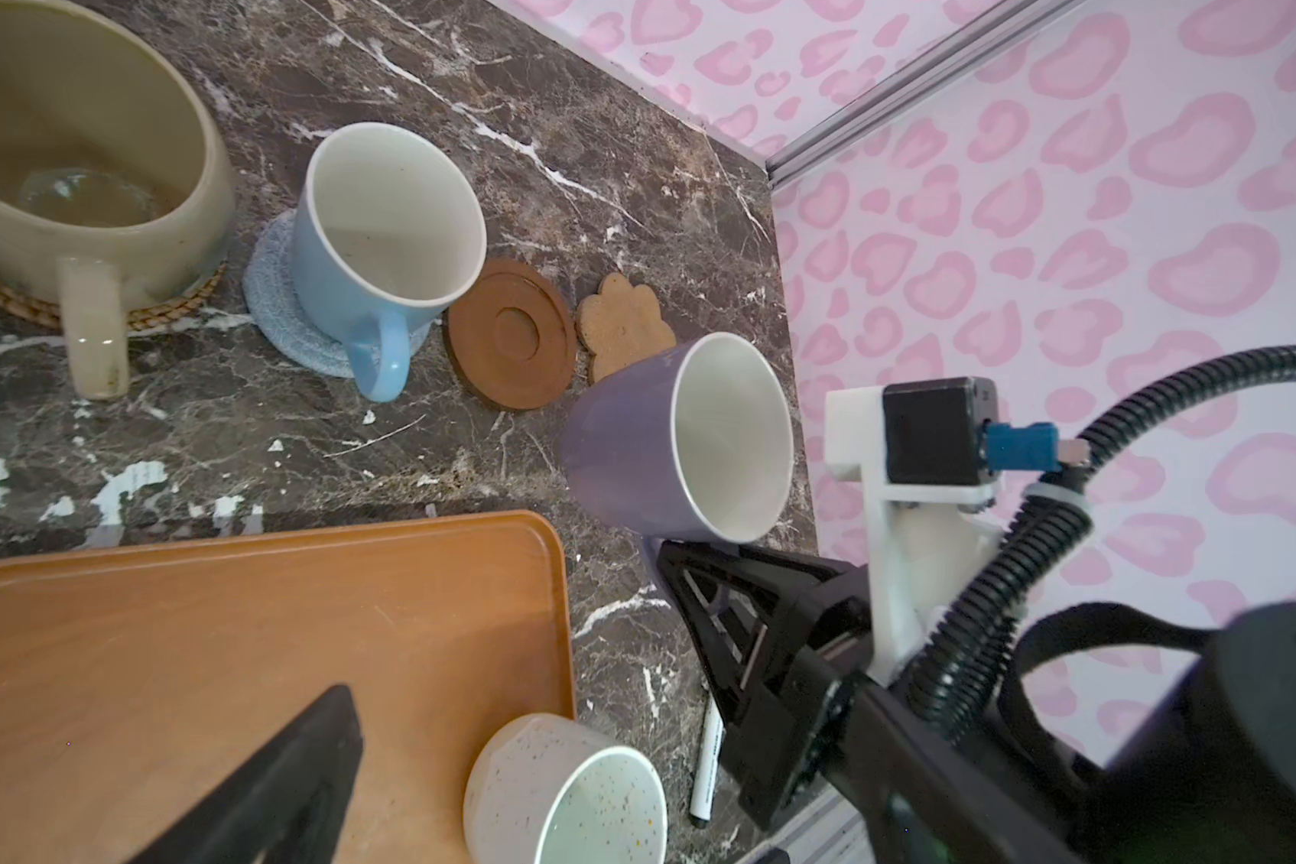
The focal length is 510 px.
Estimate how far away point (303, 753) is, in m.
0.077
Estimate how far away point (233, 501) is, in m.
0.272
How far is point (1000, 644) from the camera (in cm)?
15.9
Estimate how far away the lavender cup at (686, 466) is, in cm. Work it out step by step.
Real size: about 8.2 cm
Opposite edges: (646, 359), (715, 543)
Size in the image = sqrt((715 - 646)^2 + (543 - 359)^2) = 197 px
Depth = focal length * real size / size in the image = 510 * 8.2 / 197 = 21.2 cm
